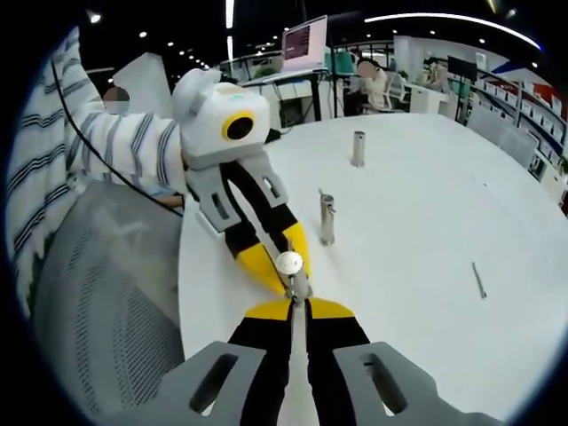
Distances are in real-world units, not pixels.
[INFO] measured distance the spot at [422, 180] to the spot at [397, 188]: 67 millimeters.
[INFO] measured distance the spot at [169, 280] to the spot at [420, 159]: 508 millimeters.
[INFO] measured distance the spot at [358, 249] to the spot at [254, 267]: 121 millimeters.
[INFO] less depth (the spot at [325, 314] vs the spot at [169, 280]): The spot at [325, 314].
